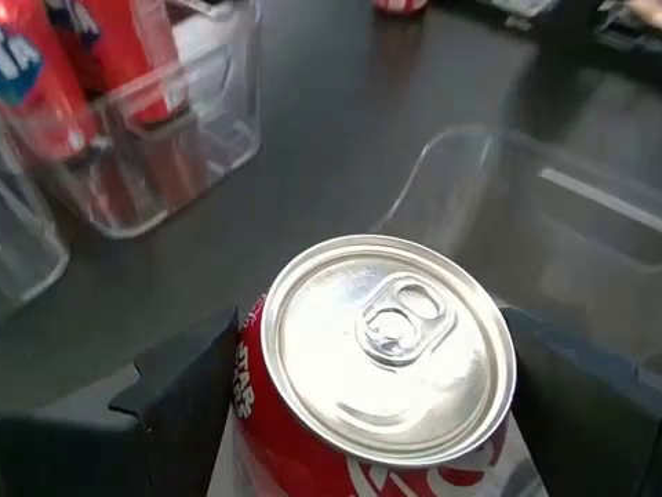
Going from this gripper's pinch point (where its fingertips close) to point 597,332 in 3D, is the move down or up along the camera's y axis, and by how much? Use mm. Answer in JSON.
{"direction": "down", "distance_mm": 31}

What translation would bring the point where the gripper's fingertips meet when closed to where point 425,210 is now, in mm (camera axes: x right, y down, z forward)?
(61, -48, 222)

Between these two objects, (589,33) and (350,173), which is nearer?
(350,173)

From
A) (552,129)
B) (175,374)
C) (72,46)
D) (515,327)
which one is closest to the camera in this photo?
(175,374)

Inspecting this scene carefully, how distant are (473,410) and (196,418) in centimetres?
5.0

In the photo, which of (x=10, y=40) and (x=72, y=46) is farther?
(x=72, y=46)

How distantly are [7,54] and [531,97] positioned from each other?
418mm

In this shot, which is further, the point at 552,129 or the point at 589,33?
the point at 589,33

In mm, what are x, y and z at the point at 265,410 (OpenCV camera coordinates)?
(-13, 31, 84)

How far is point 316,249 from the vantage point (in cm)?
10.0

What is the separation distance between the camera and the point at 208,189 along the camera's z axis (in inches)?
13.44

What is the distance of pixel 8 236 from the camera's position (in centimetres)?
30.9

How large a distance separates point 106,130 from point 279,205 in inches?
5.07

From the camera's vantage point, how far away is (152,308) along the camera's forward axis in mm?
277

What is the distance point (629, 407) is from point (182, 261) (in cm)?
27.6

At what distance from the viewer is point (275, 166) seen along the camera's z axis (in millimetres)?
359

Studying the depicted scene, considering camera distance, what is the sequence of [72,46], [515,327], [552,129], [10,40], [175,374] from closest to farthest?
[175,374]
[515,327]
[10,40]
[72,46]
[552,129]

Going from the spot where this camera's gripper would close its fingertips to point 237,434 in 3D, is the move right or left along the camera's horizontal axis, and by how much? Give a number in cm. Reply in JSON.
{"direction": "left", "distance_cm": 2.8}

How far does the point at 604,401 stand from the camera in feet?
0.220

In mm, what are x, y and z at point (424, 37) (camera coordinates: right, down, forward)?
(101, -229, 488)

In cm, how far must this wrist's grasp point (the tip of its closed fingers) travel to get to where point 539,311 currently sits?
21.1

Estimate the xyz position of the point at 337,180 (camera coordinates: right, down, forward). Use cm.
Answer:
(0.5, -5.3, 35.0)

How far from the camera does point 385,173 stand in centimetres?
35.5

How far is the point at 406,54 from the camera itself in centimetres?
46.6

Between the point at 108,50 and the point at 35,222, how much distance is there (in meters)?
0.136

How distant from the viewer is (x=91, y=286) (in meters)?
0.286

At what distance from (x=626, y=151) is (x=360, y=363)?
0.393 metres
